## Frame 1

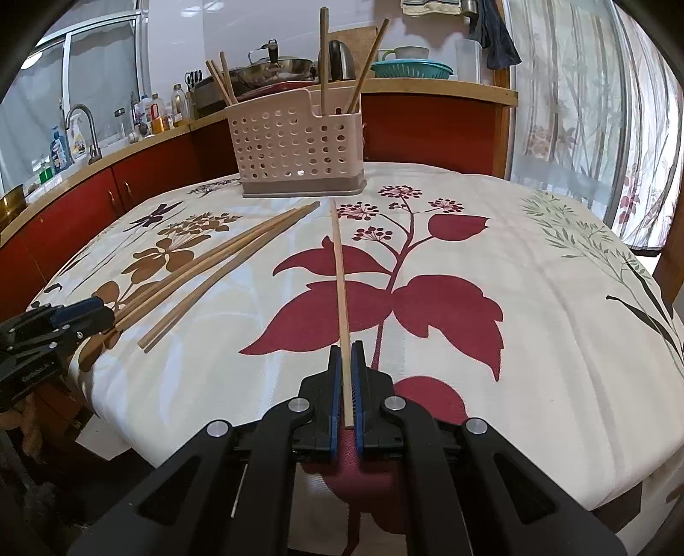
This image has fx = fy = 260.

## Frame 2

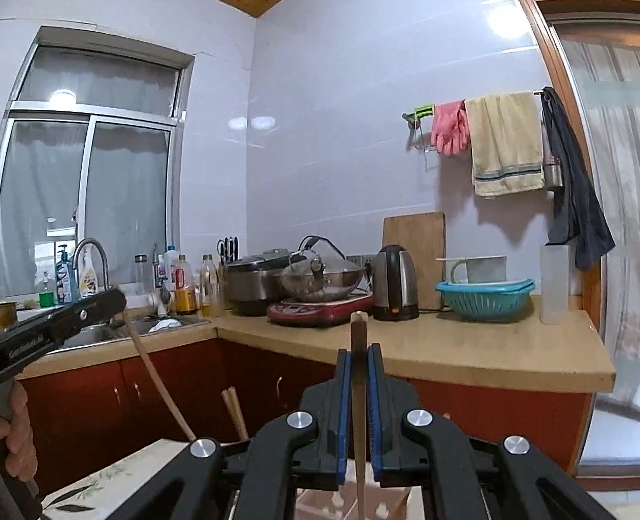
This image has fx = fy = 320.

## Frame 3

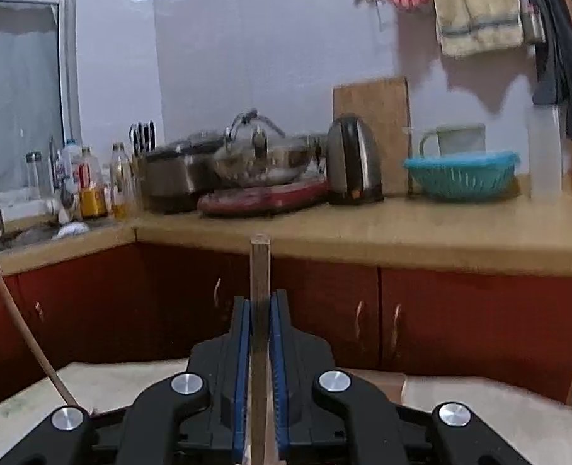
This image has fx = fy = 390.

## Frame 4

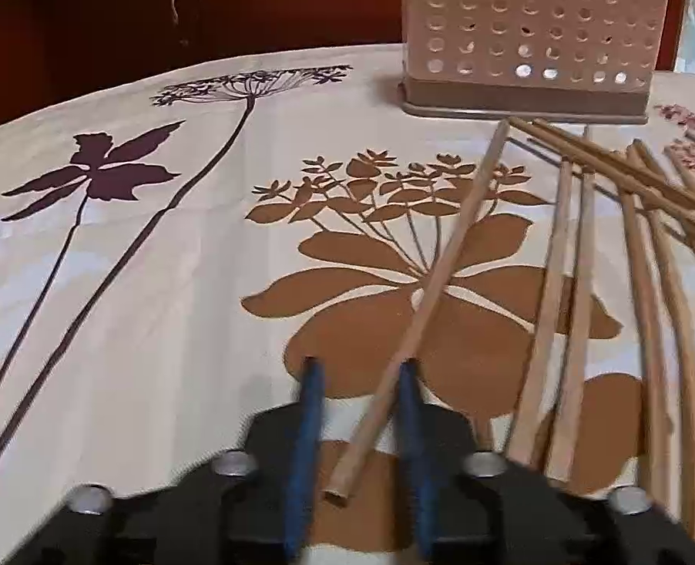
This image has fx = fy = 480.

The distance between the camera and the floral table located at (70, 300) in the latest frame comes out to 6.8 inches.
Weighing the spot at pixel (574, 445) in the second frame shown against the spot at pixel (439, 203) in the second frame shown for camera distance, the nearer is the spot at pixel (574, 445) in the second frame shown.
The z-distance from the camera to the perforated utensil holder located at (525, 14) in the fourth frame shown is 9.3 inches.
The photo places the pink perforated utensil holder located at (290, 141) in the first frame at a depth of 11.4 inches.
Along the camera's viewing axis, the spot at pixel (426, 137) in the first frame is 20.9 inches out.
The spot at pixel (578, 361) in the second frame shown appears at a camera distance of 15.2 inches.
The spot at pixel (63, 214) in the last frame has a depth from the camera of 8.8 inches.
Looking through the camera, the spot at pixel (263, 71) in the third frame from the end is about 70.6 inches away.
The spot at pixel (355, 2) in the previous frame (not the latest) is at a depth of 42.7 inches.
